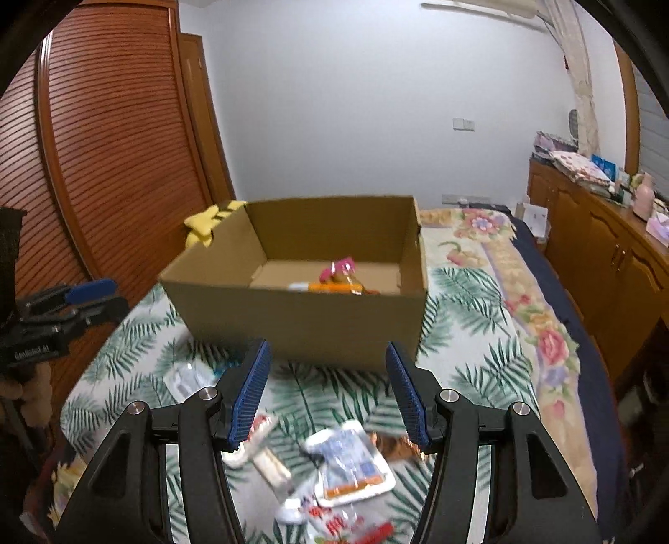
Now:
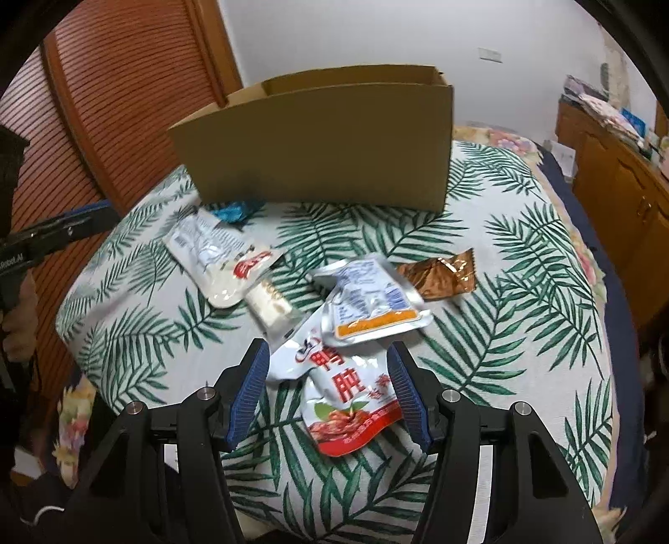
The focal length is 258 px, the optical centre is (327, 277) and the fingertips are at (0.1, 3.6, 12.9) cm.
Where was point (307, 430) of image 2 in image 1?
out of view
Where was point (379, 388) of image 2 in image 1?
[357, 525]
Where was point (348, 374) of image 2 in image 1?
[335, 519]
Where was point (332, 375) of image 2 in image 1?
[324, 521]
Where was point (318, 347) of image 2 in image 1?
[314, 503]
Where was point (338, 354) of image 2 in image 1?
[328, 508]
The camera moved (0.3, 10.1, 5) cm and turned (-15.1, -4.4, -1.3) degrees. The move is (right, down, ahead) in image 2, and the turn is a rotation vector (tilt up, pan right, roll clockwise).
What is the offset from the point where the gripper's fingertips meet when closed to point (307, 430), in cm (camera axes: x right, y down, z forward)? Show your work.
In image 1: out of view, so can't triangulate
Depth ≈ 12.8 cm
Right of the camera ≈ -1.2 cm
Down from the camera ≈ 8.7 cm
Offset = (right, down, depth) - fingertips = (-1.2, 8.7, 12.8) - (0.1, 3.6, 12.9) = (-1.3, 5.1, -0.1) cm
Is that point where the fingertips would close? no
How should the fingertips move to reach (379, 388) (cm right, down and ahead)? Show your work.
In image 1: (357, 525)
Lens distortion: too large to triangulate
Depth ≈ 12.2 cm
Right of the camera ≈ 2.7 cm
Down from the camera ≈ 5.7 cm
Offset = (right, down, depth) - fingertips = (2.7, 5.7, 12.2) - (0.1, 3.6, 12.9) = (2.6, 2.1, -0.7) cm
Is that point where the fingertips would close? no
